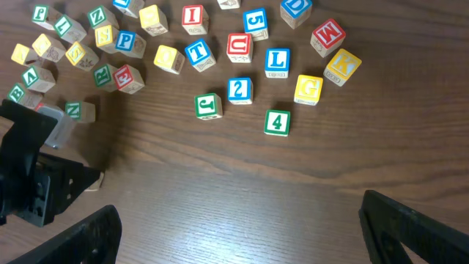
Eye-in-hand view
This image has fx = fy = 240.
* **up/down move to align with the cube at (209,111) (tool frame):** 3.8 centimeters down
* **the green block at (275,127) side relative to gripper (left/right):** right
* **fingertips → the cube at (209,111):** 23.7 centimeters
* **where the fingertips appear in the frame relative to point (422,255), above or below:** above
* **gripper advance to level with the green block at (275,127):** 20.4 centimeters
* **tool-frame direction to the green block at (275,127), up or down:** down
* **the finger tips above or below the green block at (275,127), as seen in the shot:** below
